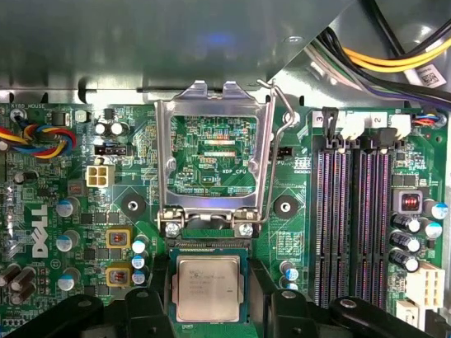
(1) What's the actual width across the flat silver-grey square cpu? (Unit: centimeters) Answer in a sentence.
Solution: A grasp on the flat silver-grey square cpu requires a jaw opening of about 2.9 centimetres.
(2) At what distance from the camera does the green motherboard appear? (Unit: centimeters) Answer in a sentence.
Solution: Looking through the camera, the green motherboard is about 16.0 centimetres away.
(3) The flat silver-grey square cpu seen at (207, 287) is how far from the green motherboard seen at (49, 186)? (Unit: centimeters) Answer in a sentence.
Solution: Going straight from the green motherboard to the flat silver-grey square cpu covers 9.1 centimetres.
